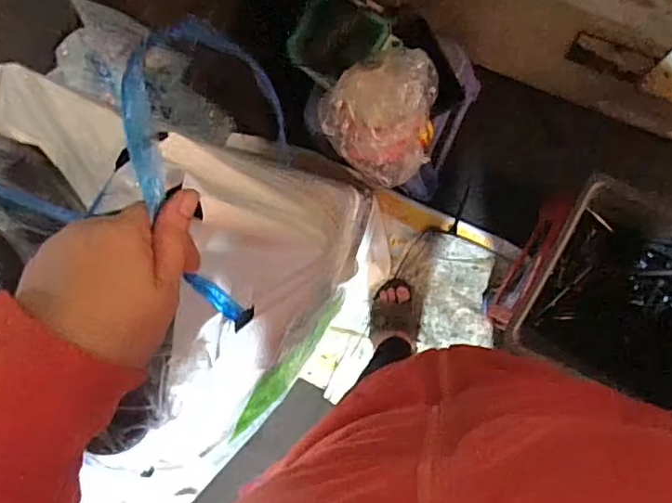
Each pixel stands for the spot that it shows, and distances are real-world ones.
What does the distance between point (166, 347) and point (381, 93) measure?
18.70 inches

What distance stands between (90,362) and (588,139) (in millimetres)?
1069

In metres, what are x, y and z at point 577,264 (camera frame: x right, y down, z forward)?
(0.347, 0.018, 0.789)

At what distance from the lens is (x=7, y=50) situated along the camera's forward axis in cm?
208.3

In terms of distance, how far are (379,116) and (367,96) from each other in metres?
0.030

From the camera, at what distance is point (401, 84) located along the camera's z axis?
0.694 meters

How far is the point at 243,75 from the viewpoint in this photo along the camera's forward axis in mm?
1126

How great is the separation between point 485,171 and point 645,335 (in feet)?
1.773

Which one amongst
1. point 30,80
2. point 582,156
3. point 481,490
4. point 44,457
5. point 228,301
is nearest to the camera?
point 481,490

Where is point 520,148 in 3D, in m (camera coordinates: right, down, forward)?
(0.387, -0.216, 1.162)

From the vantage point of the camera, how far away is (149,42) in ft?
3.411

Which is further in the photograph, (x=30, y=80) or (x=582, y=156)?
(x=582, y=156)

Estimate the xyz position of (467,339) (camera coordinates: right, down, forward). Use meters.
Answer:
(0.281, 0.188, 1.192)

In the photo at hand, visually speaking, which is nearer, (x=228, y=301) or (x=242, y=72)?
(x=228, y=301)

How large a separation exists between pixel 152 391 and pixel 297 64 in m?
0.665

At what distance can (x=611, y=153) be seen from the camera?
3.502 ft

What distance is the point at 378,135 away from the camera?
0.741 meters

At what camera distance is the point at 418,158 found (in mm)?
758

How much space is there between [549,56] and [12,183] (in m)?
0.962

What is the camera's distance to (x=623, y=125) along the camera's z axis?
1034 millimetres

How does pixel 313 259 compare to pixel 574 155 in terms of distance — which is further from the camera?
pixel 574 155

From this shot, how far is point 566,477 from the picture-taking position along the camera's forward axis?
0.651ft

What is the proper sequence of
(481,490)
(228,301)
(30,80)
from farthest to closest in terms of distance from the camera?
(30,80), (228,301), (481,490)
